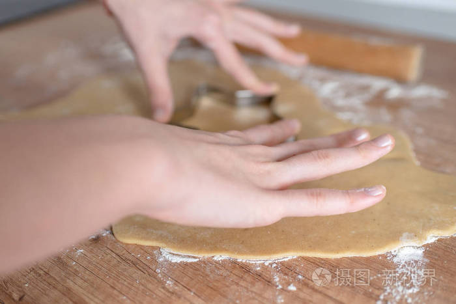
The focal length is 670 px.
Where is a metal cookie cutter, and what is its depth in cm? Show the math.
Pixel: (221, 96)
Opposite edges: (176, 109), (273, 95)
Apparent size = sqrt((273 - 176)**2 + (109 - 95)**2) = 98 px
Physical size ~ 8.5 cm
Distance from the camera = focal length * physical size / apparent size = 670 * 8.5 / 98 = 58.1 cm
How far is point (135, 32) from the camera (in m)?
0.533
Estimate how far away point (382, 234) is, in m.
0.401
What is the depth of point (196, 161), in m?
0.354
